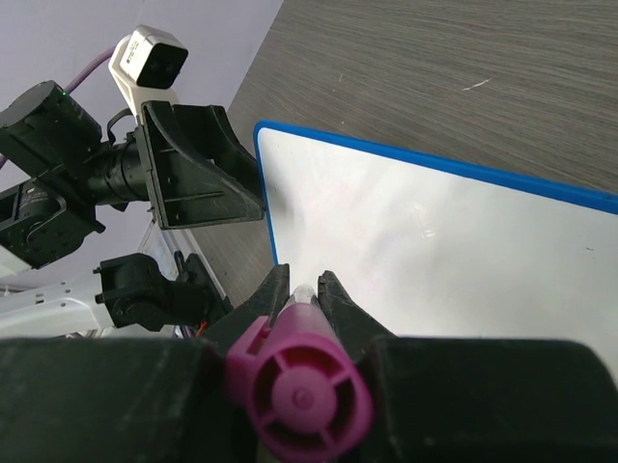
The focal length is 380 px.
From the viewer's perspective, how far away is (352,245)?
257mm

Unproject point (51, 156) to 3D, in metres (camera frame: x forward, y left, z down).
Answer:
(0.318, 0.220, -0.063)

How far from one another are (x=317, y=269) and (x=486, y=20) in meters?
0.28

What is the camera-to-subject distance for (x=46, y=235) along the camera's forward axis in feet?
1.15

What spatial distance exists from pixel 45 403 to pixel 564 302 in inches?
7.04

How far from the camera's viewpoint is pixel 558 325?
162 millimetres

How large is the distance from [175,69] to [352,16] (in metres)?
0.27

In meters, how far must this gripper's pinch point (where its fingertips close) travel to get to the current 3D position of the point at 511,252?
0.09

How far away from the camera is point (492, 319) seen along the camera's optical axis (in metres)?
0.19

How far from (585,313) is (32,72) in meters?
0.72

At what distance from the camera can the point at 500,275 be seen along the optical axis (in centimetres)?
17.5

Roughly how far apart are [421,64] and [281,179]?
21.2 cm

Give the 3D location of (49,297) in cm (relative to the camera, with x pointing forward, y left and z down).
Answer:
(43.1, 30.0, 7.7)

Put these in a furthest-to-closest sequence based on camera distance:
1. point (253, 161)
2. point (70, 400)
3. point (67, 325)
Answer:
1. point (67, 325)
2. point (253, 161)
3. point (70, 400)

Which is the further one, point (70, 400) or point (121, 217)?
point (121, 217)

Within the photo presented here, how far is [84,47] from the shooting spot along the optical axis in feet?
1.88

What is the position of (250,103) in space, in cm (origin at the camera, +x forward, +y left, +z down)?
(62.0, 9.8, -21.0)

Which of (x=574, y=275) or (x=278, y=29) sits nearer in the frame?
(x=574, y=275)

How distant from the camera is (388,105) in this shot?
1.337 ft

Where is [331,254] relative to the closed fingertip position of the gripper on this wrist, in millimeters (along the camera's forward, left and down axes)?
(130, -19, -1)

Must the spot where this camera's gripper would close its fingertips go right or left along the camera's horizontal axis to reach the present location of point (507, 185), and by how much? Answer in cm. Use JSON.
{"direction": "right", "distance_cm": 8.5}

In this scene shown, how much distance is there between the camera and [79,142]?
12.91 inches

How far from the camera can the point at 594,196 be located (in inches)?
5.25

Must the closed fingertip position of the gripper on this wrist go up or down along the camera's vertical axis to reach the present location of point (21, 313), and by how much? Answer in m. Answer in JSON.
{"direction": "down", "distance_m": 0.075}

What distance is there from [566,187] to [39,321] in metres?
0.51

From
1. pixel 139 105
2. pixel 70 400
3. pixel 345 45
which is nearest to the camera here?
pixel 70 400

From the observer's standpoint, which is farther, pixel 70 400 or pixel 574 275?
pixel 574 275
